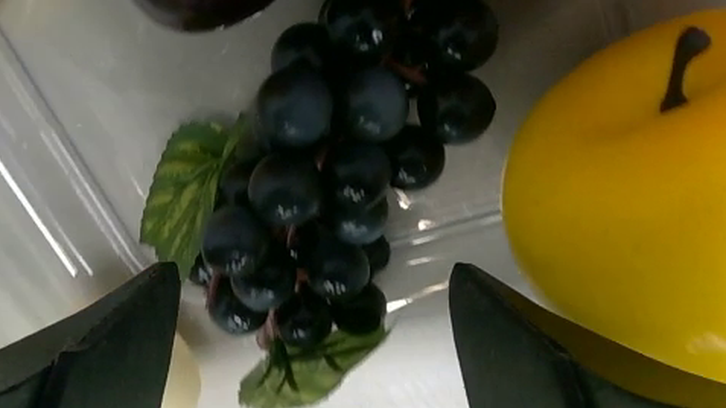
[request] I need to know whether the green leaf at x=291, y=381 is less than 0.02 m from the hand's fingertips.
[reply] No
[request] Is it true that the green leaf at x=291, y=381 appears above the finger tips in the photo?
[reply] No
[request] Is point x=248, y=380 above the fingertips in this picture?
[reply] No
